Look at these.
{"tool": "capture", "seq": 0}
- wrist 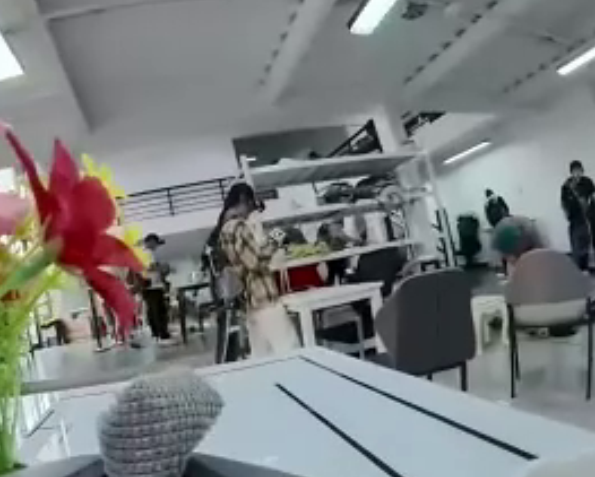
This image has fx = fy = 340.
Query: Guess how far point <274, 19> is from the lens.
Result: 9.0 ft
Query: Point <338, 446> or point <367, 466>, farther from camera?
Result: Point <338, 446>
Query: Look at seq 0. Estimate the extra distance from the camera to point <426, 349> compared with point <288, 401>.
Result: 3.5 ft
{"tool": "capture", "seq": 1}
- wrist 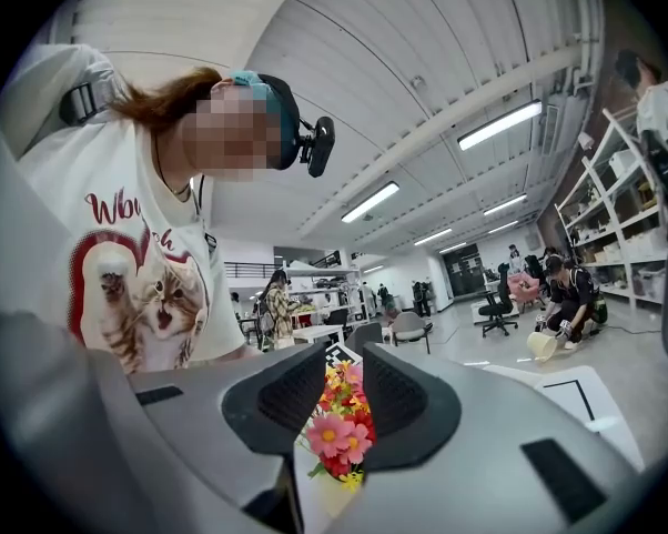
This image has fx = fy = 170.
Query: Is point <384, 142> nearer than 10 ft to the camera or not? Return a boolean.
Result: True
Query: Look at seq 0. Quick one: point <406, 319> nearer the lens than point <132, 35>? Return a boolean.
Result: True
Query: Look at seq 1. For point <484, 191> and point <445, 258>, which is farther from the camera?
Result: Point <445, 258>
